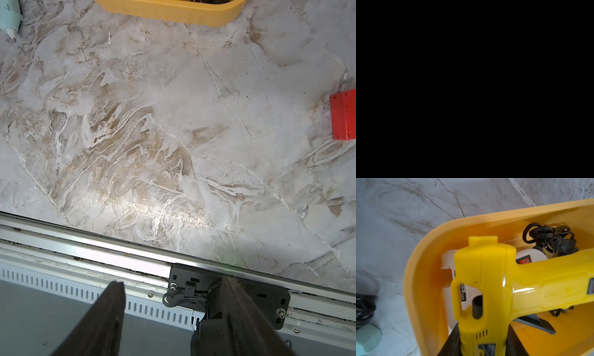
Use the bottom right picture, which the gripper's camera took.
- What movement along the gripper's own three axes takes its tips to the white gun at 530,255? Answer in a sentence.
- Go 4.8 centimetres right, 5.5 centimetres up and 3.5 centimetres forward.
